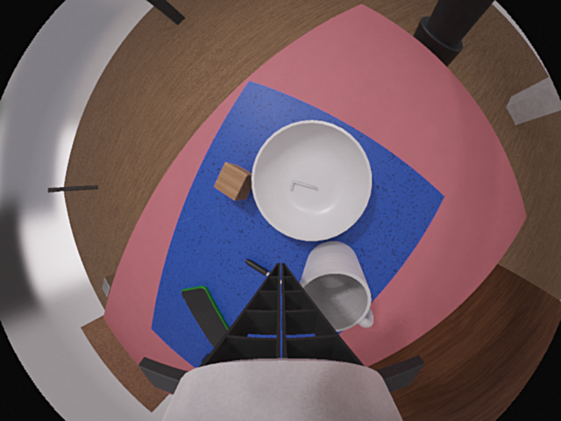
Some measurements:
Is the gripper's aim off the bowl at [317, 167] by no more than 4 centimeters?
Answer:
no
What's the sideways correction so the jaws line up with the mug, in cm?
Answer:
7.6 right
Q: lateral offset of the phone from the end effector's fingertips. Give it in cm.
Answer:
13.8 left
